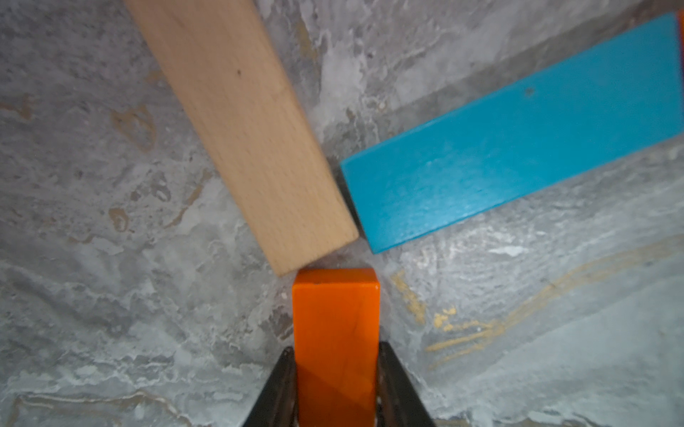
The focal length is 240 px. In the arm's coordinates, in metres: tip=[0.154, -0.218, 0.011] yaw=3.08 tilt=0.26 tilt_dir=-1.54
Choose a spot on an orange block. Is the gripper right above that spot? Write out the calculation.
Orange block: pixel (336, 297)
Where the gripper would land: (336, 353)
Offset right in the picture ≈ 0.000 m
Offset up in the picture ≈ 0.029 m
Picture right, in the arm's axes = (cos(yaw), sin(yaw)) = (cos(3.08), sin(3.08)) = (-0.998, 0.062)
Picture up, in the arm's axes = (-sin(yaw), cos(yaw)) = (-0.062, -0.998)
Move = offset right × picture right + offset up × picture up = 0.000 × (-0.998, 0.062) + 0.029 × (-0.062, -0.998) = (-0.002, -0.029) m
New position = tip + move = (0.154, -0.218) + (-0.002, -0.029) = (0.152, -0.247) m
Length of the move = √((-0.002)² + (-0.029)²) = 0.029 m
Lined up (within 0.02 m)? 0.029 ≥ 0.02, so no
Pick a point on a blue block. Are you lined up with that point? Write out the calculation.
Blue block: pixel (597, 107)
Where the gripper would land: (336, 353)
Offset right in the picture ≈ 0.069 m
Offset up in the picture ≈ 0.082 m
Picture right, in the arm's axes = (cos(yaw), sin(yaw)) = (cos(3.08), sin(3.08)) = (-0.998, 0.062)
Picture up, in the arm's axes = (-sin(yaw), cos(yaw)) = (-0.062, -0.998)
Move = offset right × picture right + offset up × picture up = 0.069 × (-0.998, 0.062) + 0.082 × (-0.062, -0.998) = (-0.074, -0.078) m
New position = tip + move = (0.154, -0.218) + (-0.074, -0.078) = (0.080, -0.296) m
Length of the move = √((-0.074)² + (-0.078)²) = 0.108 m
Lined up (within 0.02 m)? 0.108 ≥ 0.02, so no
